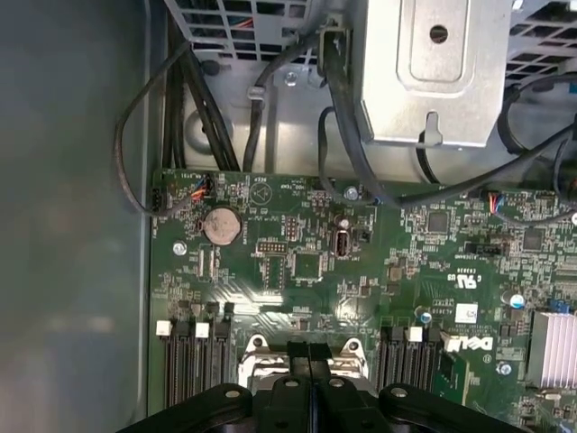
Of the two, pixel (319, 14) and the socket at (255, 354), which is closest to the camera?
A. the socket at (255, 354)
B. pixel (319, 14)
B
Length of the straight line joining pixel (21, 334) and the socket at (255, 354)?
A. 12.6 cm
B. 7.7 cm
A
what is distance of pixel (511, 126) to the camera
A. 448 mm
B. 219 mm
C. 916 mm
B
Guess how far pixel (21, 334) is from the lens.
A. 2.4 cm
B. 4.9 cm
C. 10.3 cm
C
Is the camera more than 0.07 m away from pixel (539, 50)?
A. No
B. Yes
B
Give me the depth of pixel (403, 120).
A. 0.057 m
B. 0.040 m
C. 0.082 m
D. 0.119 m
D
